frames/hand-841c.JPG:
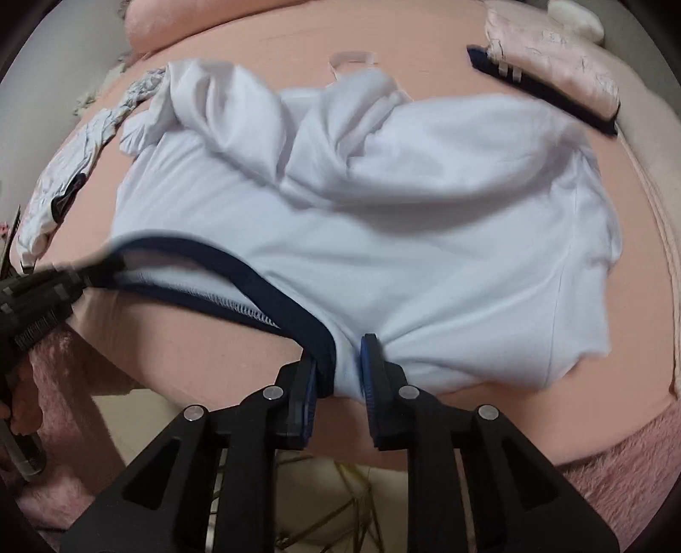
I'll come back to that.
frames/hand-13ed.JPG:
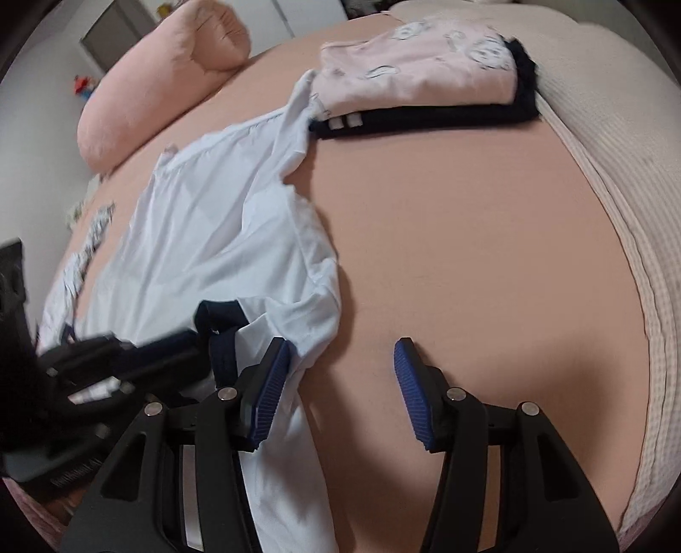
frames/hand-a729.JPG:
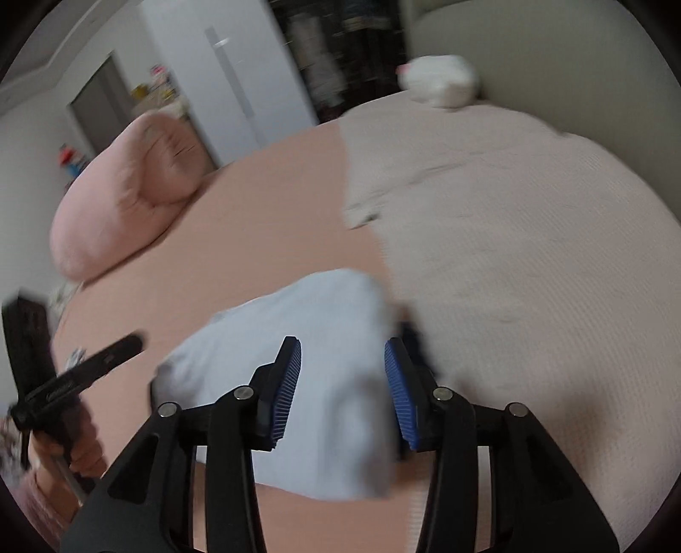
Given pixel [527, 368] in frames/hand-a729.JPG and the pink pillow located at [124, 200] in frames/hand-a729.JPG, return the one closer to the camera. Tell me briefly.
Closer: pixel [527, 368] in frames/hand-a729.JPG

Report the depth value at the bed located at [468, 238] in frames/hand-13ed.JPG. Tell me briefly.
13.2 cm or so.

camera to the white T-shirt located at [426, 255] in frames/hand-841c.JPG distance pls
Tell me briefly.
The white T-shirt located at [426, 255] in frames/hand-841c.JPG sits about 11.7 cm away.

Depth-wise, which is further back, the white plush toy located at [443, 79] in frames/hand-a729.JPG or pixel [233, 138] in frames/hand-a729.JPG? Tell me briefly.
Pixel [233, 138] in frames/hand-a729.JPG, it's more distant.

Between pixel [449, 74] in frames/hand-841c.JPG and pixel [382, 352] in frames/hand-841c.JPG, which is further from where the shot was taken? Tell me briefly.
The more distant is pixel [449, 74] in frames/hand-841c.JPG.

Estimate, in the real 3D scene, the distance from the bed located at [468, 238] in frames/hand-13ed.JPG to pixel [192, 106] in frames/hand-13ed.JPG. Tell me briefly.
It's about 90.8 cm.

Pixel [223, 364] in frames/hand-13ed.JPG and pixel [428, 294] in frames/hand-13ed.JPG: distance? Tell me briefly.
~10.8 cm

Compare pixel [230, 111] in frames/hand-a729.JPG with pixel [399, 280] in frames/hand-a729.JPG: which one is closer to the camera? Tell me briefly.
Pixel [399, 280] in frames/hand-a729.JPG is closer.

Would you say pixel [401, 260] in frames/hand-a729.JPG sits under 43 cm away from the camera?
yes

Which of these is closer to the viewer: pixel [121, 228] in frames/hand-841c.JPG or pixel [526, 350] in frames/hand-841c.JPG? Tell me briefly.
I'd say pixel [526, 350] in frames/hand-841c.JPG.

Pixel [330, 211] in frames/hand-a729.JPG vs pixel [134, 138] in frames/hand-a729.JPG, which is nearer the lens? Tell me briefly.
Pixel [330, 211] in frames/hand-a729.JPG sits closer.

